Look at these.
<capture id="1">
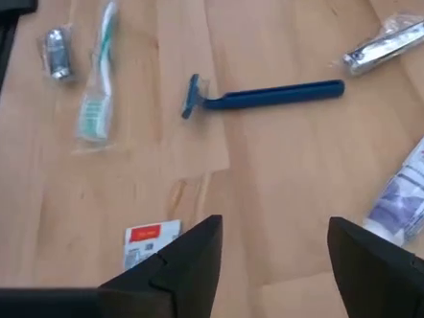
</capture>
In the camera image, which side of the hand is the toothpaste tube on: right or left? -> Right.
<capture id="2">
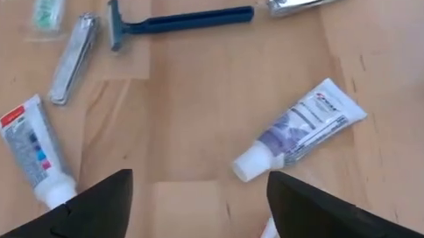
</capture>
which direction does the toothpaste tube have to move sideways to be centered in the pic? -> Left.
